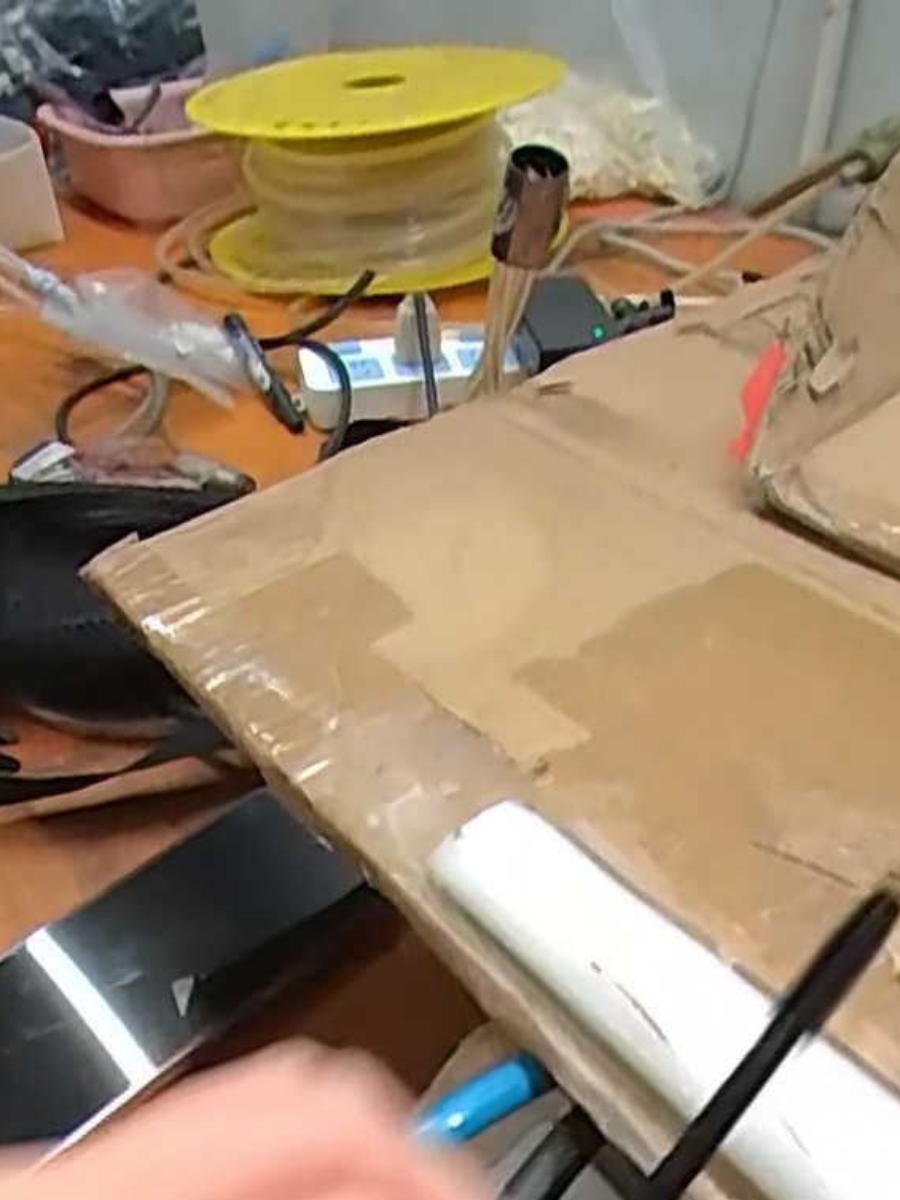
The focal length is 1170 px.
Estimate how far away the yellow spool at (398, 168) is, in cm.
92.5
